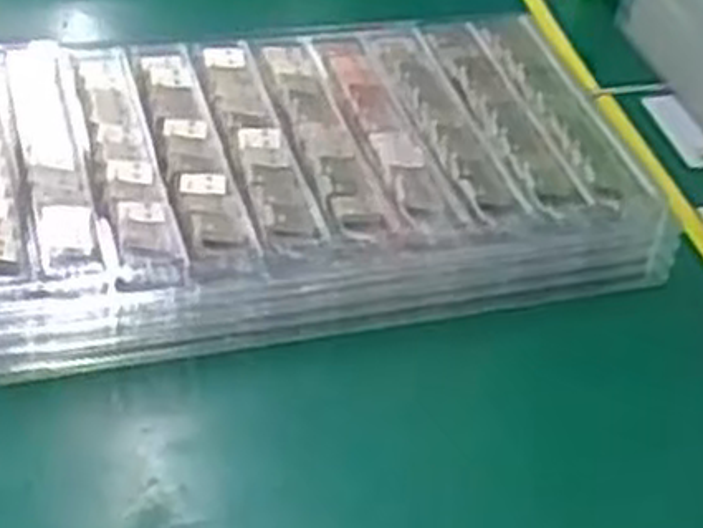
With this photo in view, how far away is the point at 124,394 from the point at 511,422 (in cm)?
15.0

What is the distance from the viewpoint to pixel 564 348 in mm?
525

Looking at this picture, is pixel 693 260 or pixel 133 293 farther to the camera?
pixel 693 260

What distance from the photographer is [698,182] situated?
617 millimetres

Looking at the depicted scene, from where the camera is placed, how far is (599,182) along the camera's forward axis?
532 millimetres

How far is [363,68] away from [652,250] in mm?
157

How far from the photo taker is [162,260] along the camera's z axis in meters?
0.480

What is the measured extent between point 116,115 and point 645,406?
255mm

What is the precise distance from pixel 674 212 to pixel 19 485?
28.0 cm

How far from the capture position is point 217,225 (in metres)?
0.501

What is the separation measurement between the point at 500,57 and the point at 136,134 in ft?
0.595

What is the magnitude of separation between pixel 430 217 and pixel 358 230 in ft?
0.108

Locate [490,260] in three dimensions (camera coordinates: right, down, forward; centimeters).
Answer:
(5.5, -0.1, 50.4)

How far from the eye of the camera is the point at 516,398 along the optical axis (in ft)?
1.659

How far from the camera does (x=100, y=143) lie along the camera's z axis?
0.526m

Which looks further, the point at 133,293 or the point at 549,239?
the point at 549,239

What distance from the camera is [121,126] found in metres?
0.535

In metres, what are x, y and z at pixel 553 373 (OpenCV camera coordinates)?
(0.082, 0.044, 0.517)

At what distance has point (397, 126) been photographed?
0.547m

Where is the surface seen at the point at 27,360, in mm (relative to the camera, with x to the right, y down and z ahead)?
(-119, 35, 470)

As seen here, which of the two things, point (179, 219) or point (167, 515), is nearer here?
point (167, 515)
